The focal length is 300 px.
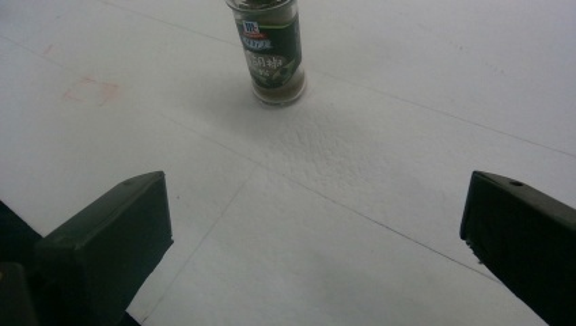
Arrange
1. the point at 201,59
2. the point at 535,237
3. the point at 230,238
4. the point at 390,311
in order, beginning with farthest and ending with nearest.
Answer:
the point at 201,59 → the point at 230,238 → the point at 390,311 → the point at 535,237

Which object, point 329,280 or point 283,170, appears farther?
point 283,170

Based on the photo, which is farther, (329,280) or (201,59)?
(201,59)

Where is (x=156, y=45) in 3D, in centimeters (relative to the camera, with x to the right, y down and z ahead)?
(-12.2, -11.0, 27.5)

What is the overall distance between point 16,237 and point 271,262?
16.5 cm

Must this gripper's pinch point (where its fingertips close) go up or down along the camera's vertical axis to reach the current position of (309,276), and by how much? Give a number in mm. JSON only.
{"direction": "down", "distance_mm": 53}

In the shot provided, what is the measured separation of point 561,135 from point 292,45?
17.5 centimetres

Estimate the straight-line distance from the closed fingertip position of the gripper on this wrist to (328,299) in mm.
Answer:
73

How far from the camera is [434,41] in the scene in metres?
0.237

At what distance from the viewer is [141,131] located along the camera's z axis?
0.221 metres

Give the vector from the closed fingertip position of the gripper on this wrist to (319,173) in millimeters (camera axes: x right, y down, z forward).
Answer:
(12, 0, 74)

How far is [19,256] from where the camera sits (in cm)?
17.9

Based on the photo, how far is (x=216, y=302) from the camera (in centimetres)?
15.4

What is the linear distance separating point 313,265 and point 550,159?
0.505 ft

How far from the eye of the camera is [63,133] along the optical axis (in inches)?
9.01

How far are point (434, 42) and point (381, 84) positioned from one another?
64 millimetres

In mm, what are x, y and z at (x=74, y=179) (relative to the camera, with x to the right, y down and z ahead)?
(-149, 12, 205)

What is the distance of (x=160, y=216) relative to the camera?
0.084 metres

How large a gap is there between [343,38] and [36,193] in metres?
0.260

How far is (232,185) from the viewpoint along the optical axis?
189 millimetres

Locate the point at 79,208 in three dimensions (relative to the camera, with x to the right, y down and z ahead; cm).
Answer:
(-13.7, 3.0, 19.3)

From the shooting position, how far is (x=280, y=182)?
18.6 centimetres

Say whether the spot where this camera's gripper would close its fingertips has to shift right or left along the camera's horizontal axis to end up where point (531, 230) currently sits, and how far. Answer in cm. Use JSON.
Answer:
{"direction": "right", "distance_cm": 4.7}

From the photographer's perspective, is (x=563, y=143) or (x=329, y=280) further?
(x=563, y=143)

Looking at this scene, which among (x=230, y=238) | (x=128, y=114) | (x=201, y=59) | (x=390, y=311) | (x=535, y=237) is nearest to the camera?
(x=535, y=237)

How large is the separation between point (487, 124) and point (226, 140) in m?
0.174

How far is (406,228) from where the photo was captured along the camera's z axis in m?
0.162
